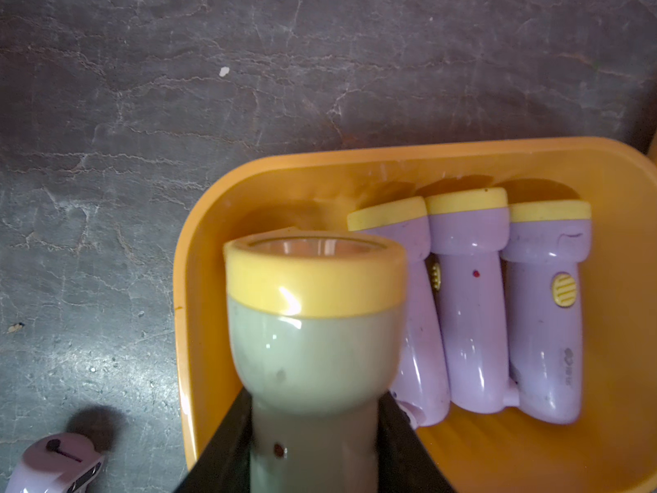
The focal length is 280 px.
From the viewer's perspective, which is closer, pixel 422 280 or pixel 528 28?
pixel 422 280

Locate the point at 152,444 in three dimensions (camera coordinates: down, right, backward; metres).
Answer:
(0.120, -0.115, -0.174)

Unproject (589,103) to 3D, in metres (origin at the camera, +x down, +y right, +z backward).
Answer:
(-0.099, 0.193, -0.219)

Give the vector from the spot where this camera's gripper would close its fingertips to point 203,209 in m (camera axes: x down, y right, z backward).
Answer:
(-0.064, -0.048, -0.020)

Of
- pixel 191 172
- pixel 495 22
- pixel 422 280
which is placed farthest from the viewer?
pixel 495 22

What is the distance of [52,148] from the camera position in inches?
6.49

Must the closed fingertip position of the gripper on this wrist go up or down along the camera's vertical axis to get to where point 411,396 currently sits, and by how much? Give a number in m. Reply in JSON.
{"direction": "down", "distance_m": 0.029}

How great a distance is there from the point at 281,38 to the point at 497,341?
22.3 cm

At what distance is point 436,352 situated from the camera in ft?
0.521

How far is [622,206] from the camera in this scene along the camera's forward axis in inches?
6.42

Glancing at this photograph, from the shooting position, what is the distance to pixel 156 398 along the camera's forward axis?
174mm

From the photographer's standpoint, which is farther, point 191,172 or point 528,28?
point 528,28

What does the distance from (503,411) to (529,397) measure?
1.9 centimetres

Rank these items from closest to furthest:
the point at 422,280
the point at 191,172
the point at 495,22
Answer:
the point at 422,280, the point at 191,172, the point at 495,22

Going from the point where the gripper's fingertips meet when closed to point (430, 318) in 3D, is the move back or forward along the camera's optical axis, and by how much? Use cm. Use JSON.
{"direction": "forward", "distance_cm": 6.2}

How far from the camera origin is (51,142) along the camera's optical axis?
16.5cm

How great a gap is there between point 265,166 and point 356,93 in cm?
10.9

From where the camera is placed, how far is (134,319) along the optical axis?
17.3cm

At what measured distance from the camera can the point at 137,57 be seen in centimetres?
17.2

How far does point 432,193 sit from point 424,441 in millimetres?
132

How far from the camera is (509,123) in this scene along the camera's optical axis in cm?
21.0

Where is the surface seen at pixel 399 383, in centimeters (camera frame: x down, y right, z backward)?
(7.1, 3.9, -16.0)

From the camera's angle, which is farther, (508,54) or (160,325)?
(508,54)

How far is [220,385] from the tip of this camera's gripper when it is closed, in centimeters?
6.2

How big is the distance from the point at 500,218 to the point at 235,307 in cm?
15.2

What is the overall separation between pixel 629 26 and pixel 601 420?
263mm

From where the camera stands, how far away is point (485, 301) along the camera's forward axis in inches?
6.33
